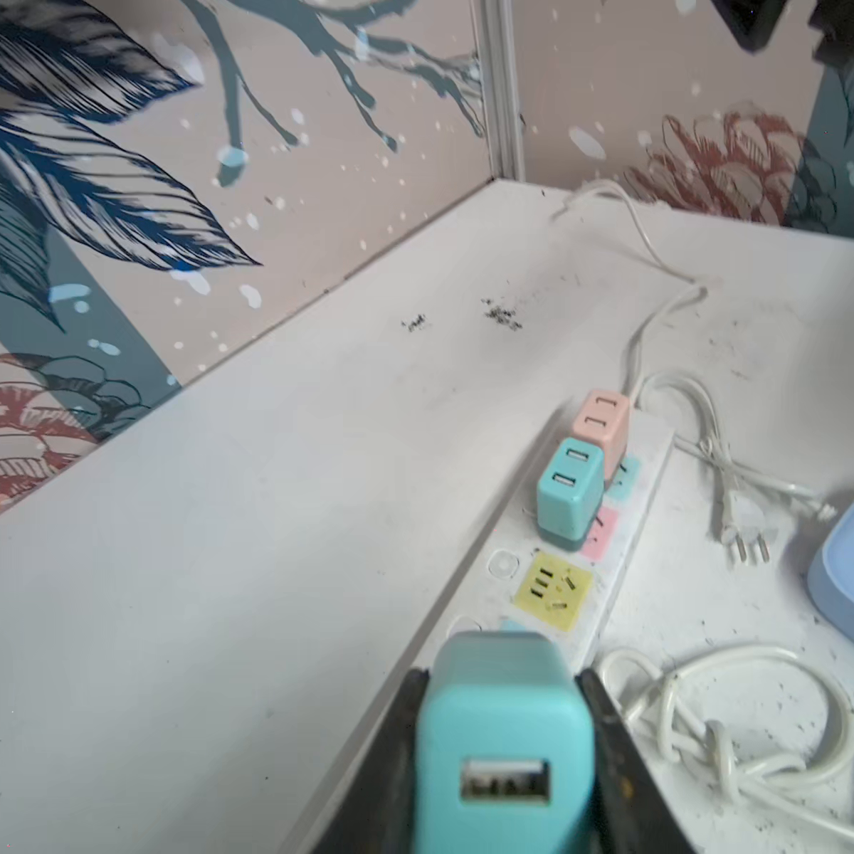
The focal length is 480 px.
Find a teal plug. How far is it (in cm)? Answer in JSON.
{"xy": [504, 721], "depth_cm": 6.7}
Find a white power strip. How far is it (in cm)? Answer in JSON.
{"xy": [495, 582], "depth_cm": 27.1}
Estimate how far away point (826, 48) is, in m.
0.170
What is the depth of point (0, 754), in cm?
27.0
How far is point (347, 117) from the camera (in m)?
0.576
